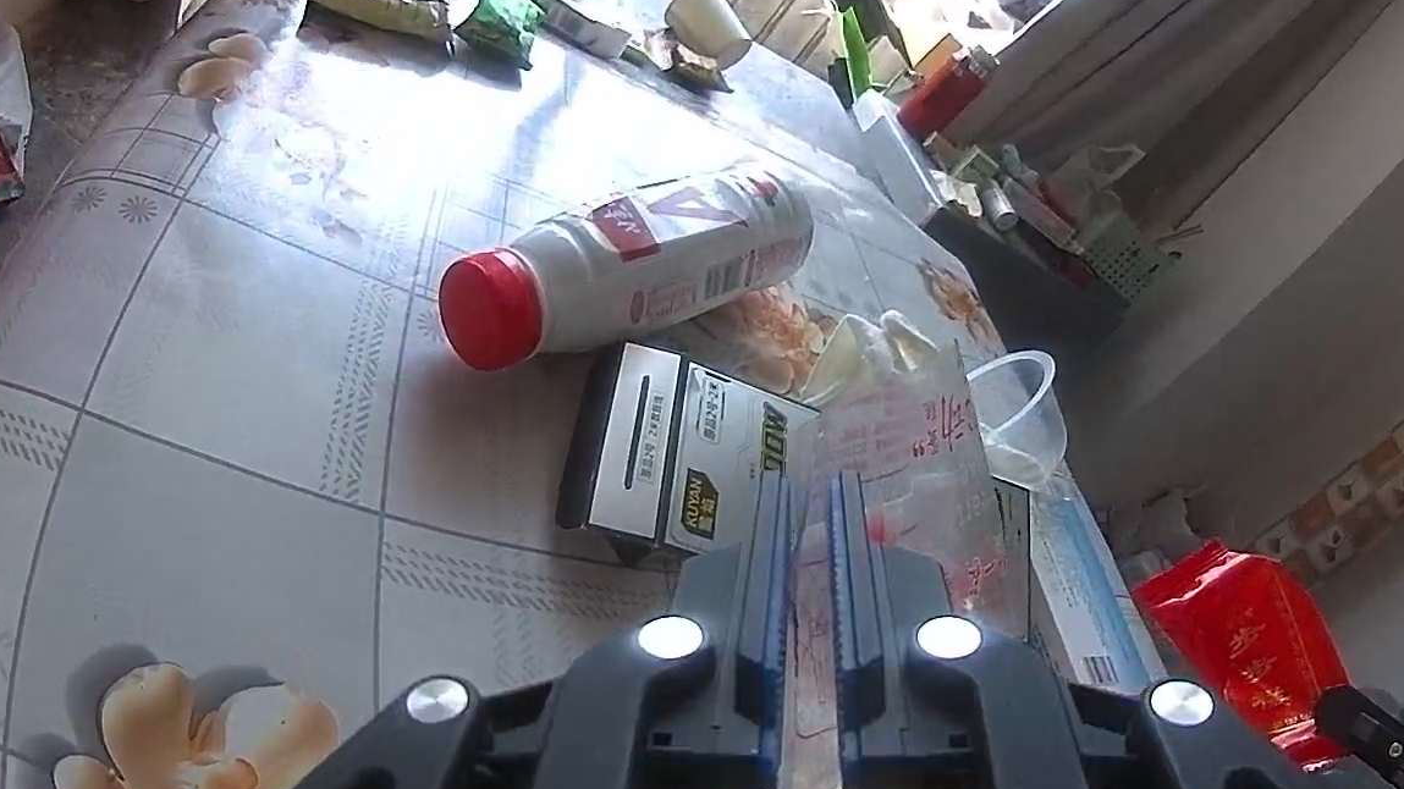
* **the bottle @ <648, 258> or the paper cup in front:** The bottle.
* **the bottle @ <648, 258> est. width:** 5 centimetres.
